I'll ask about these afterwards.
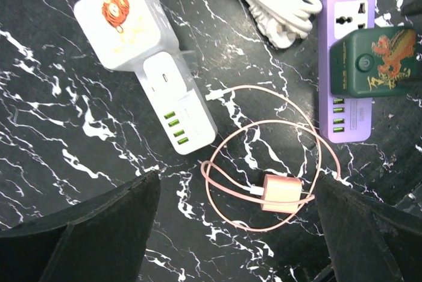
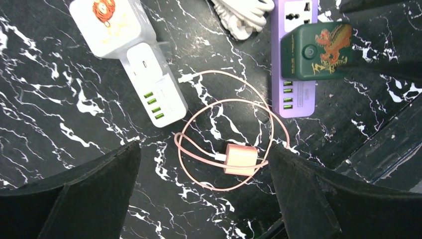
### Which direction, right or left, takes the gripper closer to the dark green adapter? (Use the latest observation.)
right

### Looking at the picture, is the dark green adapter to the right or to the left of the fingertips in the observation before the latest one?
right

